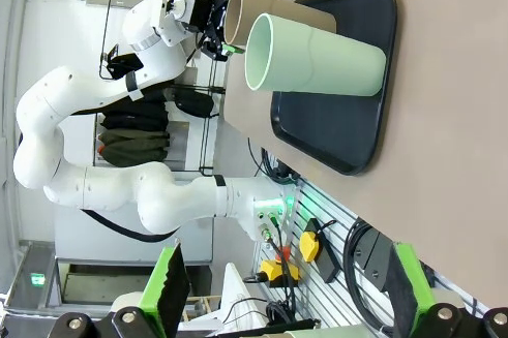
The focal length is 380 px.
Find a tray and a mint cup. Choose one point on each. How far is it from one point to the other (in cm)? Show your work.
Tray: pixel (333, 127), depth ≈ 55.7 cm
Mint cup: pixel (297, 57), depth ≈ 38.7 cm
Gap in the image plane ≈ 9.1 cm
Depth gap = 55.7 − 38.7 = 17.0 cm
Total distance = √(gap in the image plane² + depth gap²) = √(9.1² + 17.0²) = 19.3 cm
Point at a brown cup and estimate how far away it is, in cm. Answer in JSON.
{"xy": [248, 3], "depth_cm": 49.0}
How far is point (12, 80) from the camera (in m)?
3.410
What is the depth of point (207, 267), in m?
4.269
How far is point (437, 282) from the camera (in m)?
0.523
